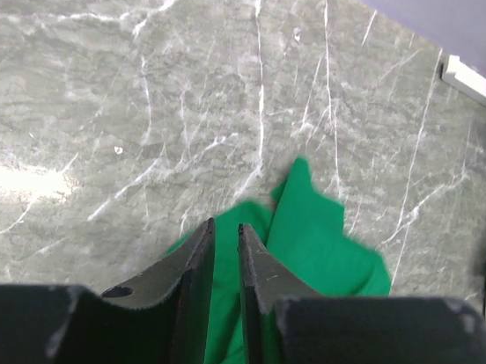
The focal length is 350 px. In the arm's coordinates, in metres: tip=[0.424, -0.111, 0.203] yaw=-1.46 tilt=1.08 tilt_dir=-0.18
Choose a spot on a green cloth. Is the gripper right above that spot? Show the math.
Green cloth: pixel (300, 233)
Where the gripper would land: (135, 230)
Error right in the image: about 0.177 m
Error up in the image: about 0.000 m
Image right, in the arm's axes = (cos(yaw), sin(yaw)) = (cos(-1.46), sin(-1.46)) = (0.111, -0.994)
Image up, in the arm's axes = (-sin(yaw), cos(yaw)) = (0.994, 0.111)
Move = error right * image right + error up * image up = 0.177 * (0.111, -0.994) + 0.000 * (0.994, 0.111) = (0.020, -0.176) m
Target = tip + move = (0.424, -0.111) + (0.020, -0.176) = (0.444, -0.287) m
Length of the move = sqrt(0.020^2 + (-0.176)^2) = 0.177 m
Lined up (within 0.02 m)? 0.177 >= 0.02, so no
